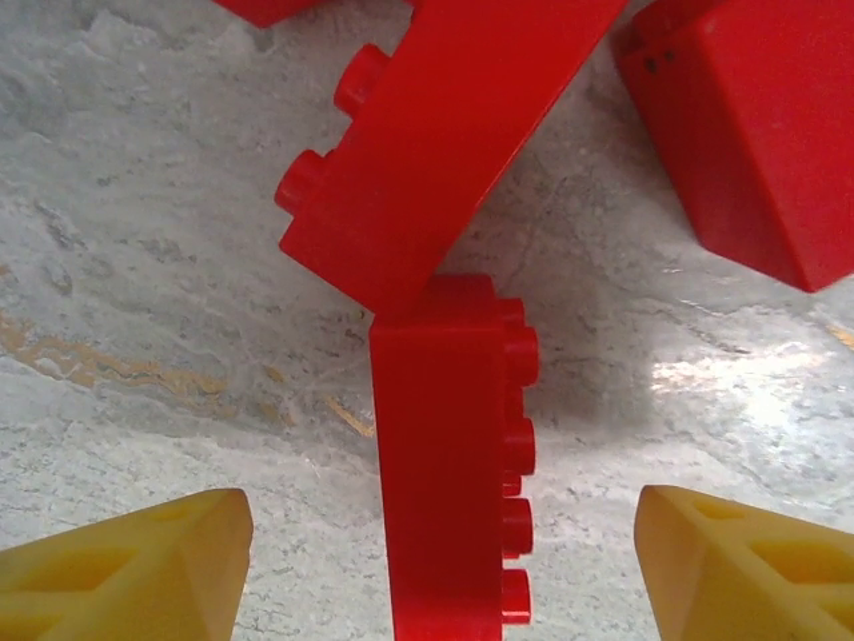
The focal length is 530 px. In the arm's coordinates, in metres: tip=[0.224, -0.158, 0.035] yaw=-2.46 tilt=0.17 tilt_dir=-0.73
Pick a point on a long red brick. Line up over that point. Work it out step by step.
Long red brick: at (447, 468)
Where the gripper would land: (440, 518)
Error right in the picture ≈ 0.002 m
Error up in the picture ≈ 0.017 m
Picture right, in the arm's axes = (cos(yaw), sin(yaw)) = (cos(-2.46), sin(-2.46)) = (-0.777, -0.630)
Picture up, in the arm's axes = (-sin(yaw), cos(yaw)) = (0.630, -0.777)
Move = error right * picture right + error up * picture up = 0.002 * (-0.777, -0.630) + 0.017 * (0.630, -0.777) = (0.009, -0.014) m
Goal = tip + move = (0.224, -0.158) + (0.009, -0.014) = (0.233, -0.172) m
Distance to move = sqrt(0.009^2 + (-0.014)^2) = 0.017 m
Lined up to begin with (within 0.02 m)? 0.017 < 0.02, so yes
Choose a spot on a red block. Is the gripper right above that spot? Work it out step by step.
Red block: at (754, 127)
Where the gripper would land: (440, 518)
Error right in the picture ≈ 0.039 m
Error up in the picture ≈ 0.065 m
Picture right, in the arm's axes = (cos(yaw), sin(yaw)) = (cos(-2.46), sin(-2.46)) = (-0.777, -0.630)
Picture up, in the arm's axes = (-sin(yaw), cos(yaw)) = (0.630, -0.777)
Move = error right * picture right + error up * picture up = 0.039 * (-0.777, -0.630) + 0.065 * (0.630, -0.777) = (0.011, -0.075) m
Goal = tip + move = (0.224, -0.158) + (0.011, -0.075) = (0.235, -0.233) m
Distance to move = sqrt(0.011^2 + (-0.075)^2) = 0.076 m
Lined up (within 0.02 m)? 0.076 >= 0.02, so no
